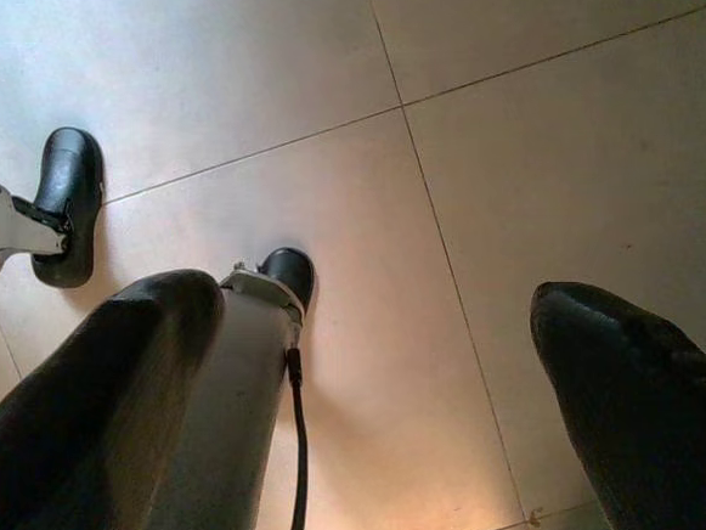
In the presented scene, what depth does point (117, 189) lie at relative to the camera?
23.53 inches

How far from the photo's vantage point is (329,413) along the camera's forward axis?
0.640 metres

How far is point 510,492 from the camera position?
0.666m

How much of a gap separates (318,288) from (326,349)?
79 mm

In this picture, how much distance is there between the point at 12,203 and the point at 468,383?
545mm

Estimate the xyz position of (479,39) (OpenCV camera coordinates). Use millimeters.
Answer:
(150, -268, 578)

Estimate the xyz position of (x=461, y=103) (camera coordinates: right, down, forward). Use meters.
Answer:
(0.129, -0.192, 0.582)

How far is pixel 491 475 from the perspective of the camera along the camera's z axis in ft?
2.166

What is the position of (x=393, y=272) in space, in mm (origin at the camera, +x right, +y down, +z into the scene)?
(49, 9, 607)

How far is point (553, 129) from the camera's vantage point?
58.1cm

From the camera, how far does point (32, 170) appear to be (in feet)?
1.948

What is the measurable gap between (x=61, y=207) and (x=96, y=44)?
19.9cm

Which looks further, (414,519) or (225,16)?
(414,519)

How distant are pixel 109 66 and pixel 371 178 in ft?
1.115

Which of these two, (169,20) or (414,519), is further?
(414,519)

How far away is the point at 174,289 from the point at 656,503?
0.257 ft

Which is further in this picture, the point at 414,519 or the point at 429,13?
the point at 414,519

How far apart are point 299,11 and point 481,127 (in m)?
0.253

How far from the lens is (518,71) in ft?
1.892

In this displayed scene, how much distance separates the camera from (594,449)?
7.9 centimetres

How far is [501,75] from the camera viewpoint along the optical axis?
578mm
